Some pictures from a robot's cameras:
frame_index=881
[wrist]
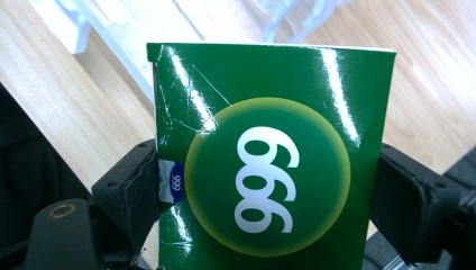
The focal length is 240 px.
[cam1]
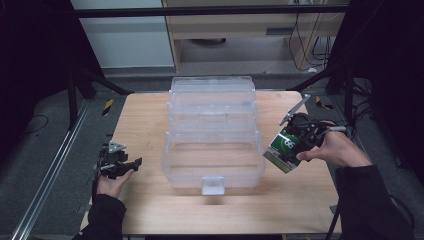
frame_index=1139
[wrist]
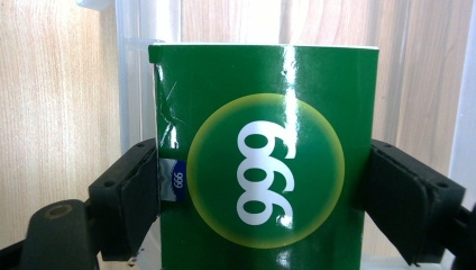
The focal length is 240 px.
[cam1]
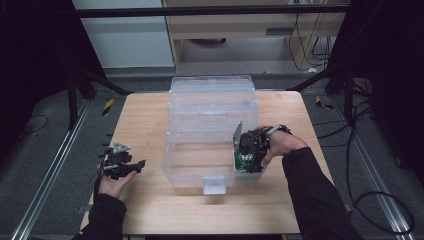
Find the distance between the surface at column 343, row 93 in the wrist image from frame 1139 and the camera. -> 3.1in.
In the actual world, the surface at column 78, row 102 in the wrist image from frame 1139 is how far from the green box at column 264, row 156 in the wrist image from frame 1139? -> 6.4in.
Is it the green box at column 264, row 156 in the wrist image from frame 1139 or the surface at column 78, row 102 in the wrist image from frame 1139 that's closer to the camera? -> The green box at column 264, row 156 in the wrist image from frame 1139.
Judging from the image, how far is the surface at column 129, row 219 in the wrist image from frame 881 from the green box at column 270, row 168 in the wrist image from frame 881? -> 1.7in.
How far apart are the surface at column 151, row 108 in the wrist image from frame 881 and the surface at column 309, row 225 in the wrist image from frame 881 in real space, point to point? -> 9.9in.
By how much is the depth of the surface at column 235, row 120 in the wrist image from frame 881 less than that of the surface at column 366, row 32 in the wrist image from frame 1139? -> 4.2in.
